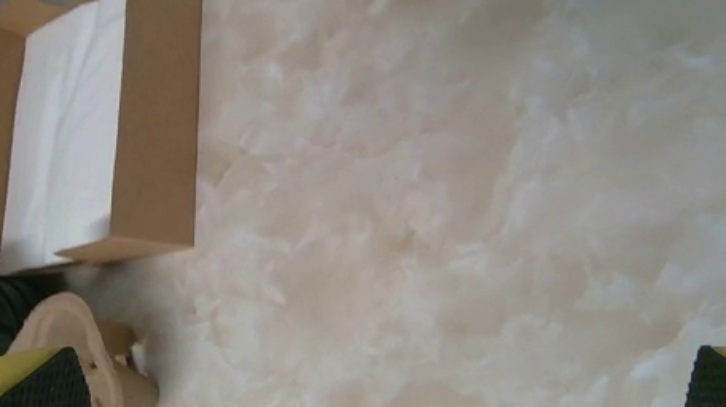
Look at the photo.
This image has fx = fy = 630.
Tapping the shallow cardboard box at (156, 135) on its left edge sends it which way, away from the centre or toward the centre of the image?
toward the centre
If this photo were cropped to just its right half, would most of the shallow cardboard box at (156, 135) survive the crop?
no
